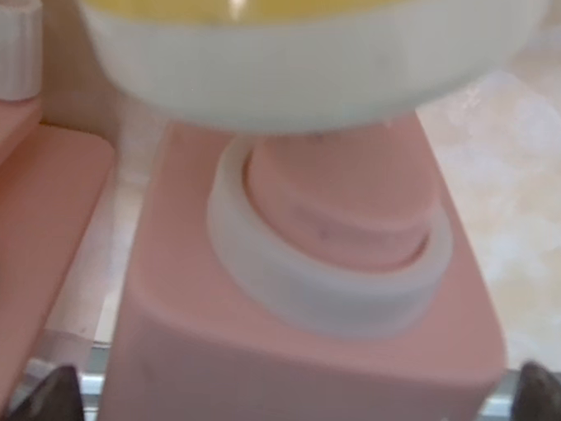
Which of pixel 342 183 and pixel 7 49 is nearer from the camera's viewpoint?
pixel 342 183

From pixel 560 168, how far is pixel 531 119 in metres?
0.018

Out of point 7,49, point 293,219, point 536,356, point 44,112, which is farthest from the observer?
point 536,356

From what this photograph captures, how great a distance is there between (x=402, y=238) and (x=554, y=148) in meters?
0.096

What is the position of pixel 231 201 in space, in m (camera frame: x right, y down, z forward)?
(-0.006, -0.002, 0.074)

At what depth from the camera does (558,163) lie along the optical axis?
0.489 ft

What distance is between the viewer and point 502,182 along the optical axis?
15.3 cm

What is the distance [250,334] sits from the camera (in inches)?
2.80

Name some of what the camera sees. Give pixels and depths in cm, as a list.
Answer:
- straddled pink sharpener (277, 303): 7.2 cm

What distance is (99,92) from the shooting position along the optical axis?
0.139m

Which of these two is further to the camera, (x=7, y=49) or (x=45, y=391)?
(x=7, y=49)

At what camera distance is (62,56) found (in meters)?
0.132

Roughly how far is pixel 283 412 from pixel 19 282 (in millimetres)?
56

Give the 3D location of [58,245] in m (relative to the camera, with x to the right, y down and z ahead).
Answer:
(-0.044, 0.005, 0.115)

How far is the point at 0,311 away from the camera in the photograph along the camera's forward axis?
101 mm

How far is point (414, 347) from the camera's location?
7.5 cm

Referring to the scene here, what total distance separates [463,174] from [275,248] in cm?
9.7

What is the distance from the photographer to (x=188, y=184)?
83 mm
